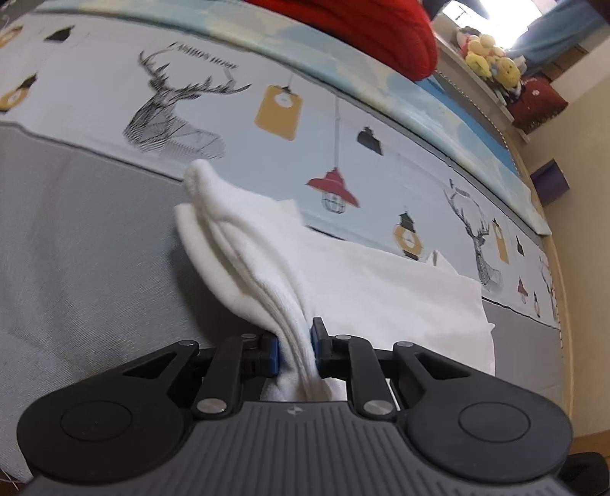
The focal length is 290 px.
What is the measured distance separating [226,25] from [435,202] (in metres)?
0.551

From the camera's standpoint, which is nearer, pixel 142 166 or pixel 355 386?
pixel 355 386

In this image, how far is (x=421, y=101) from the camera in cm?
66.7

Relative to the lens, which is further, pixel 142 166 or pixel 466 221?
pixel 466 221

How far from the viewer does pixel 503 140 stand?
115.0cm

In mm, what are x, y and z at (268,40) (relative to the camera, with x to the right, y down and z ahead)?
(-59, -436, 454)

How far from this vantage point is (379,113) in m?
0.530

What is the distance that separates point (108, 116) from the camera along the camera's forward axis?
25.5 cm

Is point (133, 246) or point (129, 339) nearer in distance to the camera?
point (129, 339)

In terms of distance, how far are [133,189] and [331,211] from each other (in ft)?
0.772

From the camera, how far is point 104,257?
210 mm

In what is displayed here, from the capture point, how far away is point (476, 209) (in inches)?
23.04

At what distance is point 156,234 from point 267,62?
38.3 cm

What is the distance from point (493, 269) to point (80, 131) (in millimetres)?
767

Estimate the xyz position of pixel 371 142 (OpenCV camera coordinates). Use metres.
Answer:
(0.131, -0.199, 0.466)

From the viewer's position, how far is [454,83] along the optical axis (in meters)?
1.053

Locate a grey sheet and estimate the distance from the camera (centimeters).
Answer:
(76, 237), 20.2 centimeters

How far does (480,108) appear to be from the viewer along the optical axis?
1127 millimetres

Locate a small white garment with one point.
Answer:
(343, 275)
